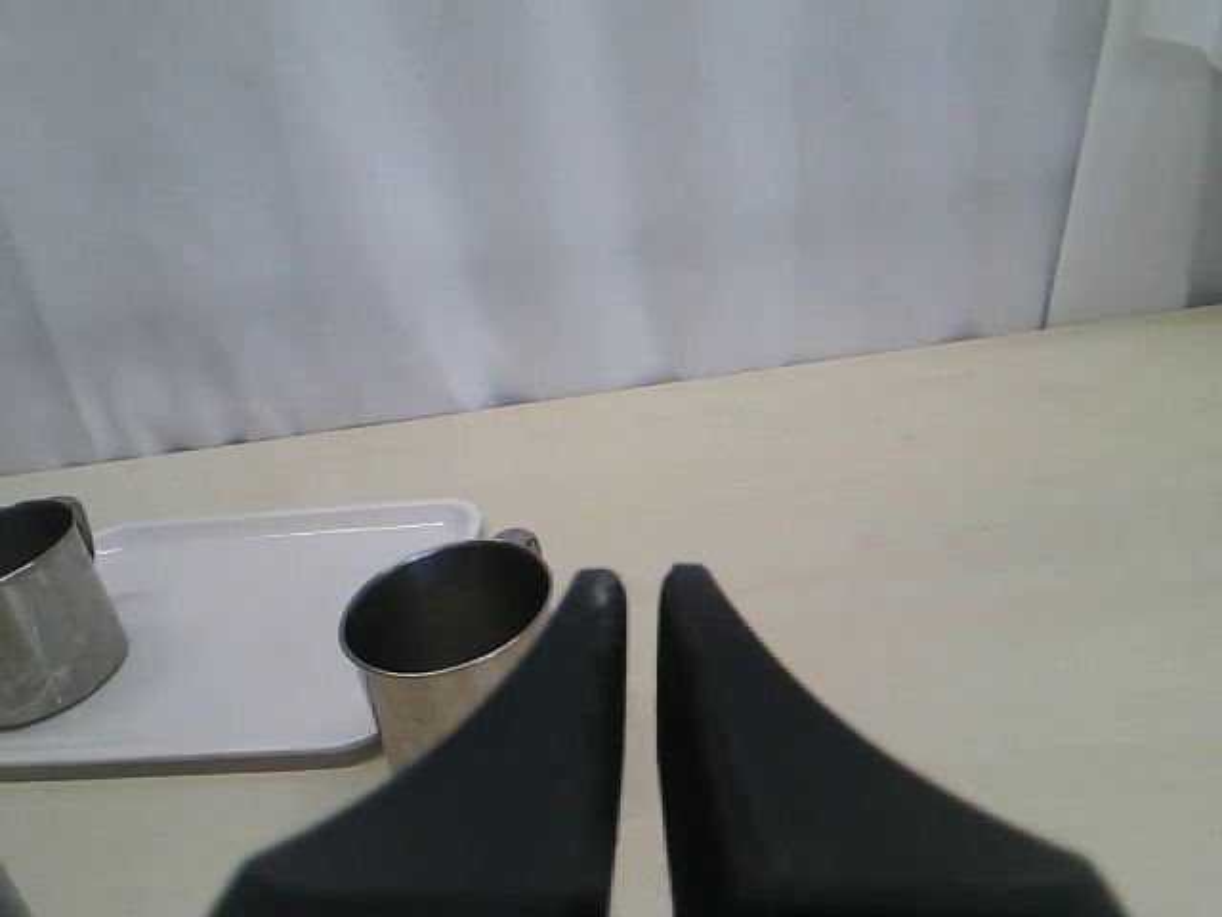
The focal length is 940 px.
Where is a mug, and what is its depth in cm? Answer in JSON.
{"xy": [62, 631], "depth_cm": 45.7}
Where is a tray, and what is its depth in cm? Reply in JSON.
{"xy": [235, 679], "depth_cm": 47.1}
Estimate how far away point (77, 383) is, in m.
0.714
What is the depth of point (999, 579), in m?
0.460
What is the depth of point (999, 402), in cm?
62.7
